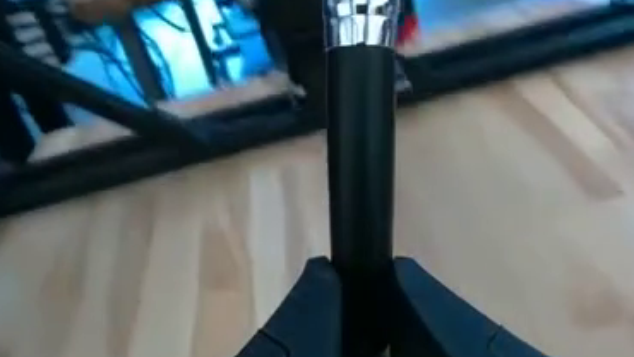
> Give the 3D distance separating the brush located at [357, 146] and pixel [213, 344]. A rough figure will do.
11 in
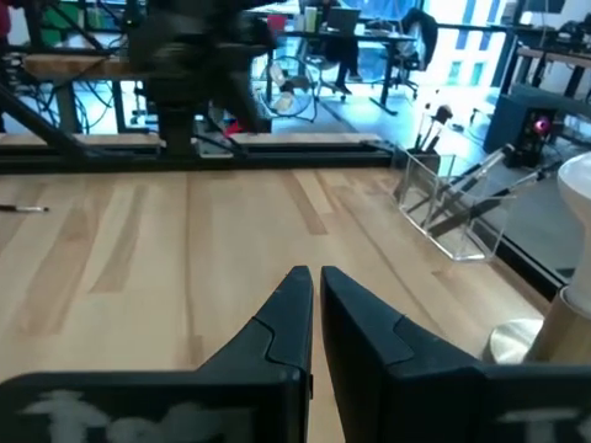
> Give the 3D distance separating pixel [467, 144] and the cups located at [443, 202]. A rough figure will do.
131 in
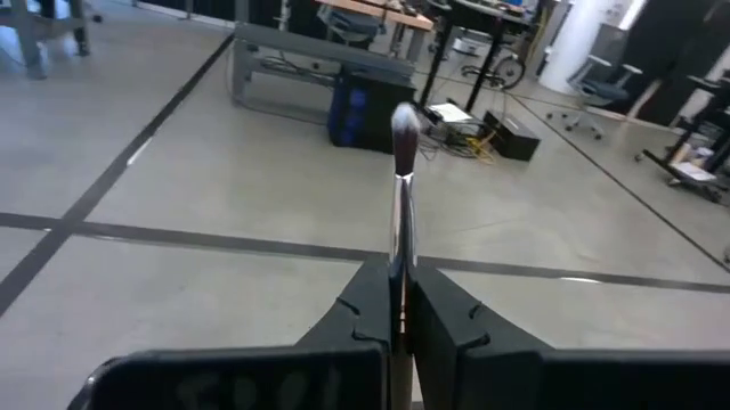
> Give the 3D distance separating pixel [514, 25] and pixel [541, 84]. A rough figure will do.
104 in
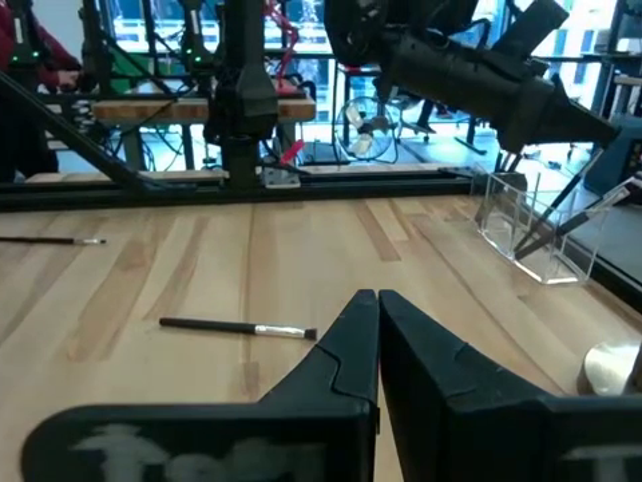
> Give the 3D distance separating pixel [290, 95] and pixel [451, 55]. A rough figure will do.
56 in
